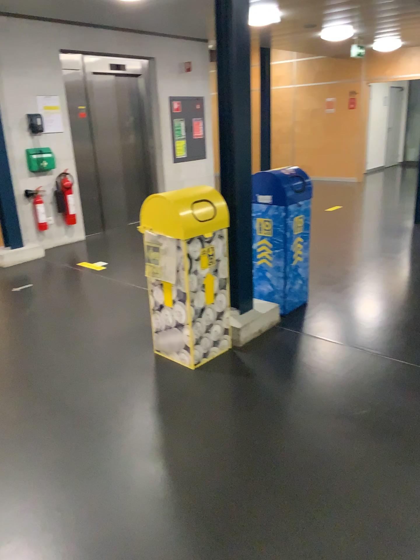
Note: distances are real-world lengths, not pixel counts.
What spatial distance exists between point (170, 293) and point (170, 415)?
2.42ft

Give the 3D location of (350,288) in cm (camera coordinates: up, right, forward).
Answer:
(-13, 121, 399)

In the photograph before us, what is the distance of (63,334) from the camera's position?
3.38 meters

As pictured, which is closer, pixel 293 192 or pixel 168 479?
pixel 168 479

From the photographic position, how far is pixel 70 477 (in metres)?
2.01

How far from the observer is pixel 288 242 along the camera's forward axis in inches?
135

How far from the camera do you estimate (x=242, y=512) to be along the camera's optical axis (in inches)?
70.6

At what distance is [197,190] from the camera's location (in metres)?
2.70

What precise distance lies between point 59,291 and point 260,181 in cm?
212

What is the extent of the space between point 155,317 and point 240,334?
60 centimetres

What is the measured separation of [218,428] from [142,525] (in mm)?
635

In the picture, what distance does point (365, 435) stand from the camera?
2188mm

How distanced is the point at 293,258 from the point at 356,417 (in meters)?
1.37

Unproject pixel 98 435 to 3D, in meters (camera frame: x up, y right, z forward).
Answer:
(-0.79, -0.54, 2.27)

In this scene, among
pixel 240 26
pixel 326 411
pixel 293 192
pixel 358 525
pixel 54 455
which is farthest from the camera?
pixel 293 192

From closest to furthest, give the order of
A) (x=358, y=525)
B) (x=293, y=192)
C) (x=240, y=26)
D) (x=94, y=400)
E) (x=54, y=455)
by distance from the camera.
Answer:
(x=358, y=525)
(x=54, y=455)
(x=94, y=400)
(x=240, y=26)
(x=293, y=192)

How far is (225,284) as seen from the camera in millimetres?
2984

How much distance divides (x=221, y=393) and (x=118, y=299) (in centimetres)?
171

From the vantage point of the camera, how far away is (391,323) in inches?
130

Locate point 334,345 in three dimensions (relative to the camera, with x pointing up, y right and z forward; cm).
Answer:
(-47, 82, 304)

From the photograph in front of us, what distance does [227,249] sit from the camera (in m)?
3.15

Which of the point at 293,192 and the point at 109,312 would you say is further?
the point at 109,312

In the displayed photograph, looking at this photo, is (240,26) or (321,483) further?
(240,26)
